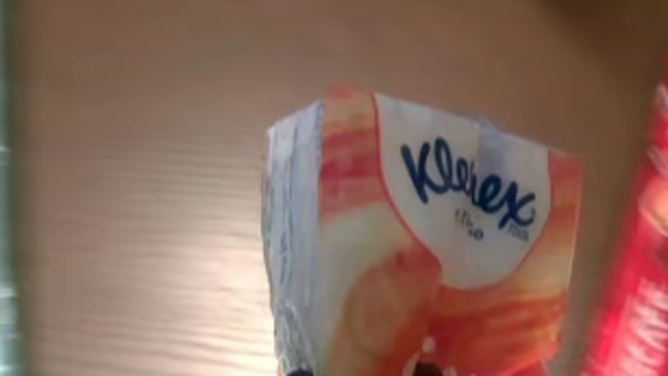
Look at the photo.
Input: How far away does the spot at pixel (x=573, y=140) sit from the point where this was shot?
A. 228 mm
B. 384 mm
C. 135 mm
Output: A.
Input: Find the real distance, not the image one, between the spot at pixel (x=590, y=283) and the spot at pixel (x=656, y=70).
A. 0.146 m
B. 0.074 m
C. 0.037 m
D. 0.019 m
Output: B.
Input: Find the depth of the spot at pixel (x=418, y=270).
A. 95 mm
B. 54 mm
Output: A.
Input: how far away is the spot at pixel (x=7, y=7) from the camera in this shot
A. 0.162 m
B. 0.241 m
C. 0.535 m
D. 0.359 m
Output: B.
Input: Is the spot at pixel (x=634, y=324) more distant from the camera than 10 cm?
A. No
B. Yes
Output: B.
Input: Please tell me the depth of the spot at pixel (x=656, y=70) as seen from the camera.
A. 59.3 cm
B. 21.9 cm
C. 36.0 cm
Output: B.
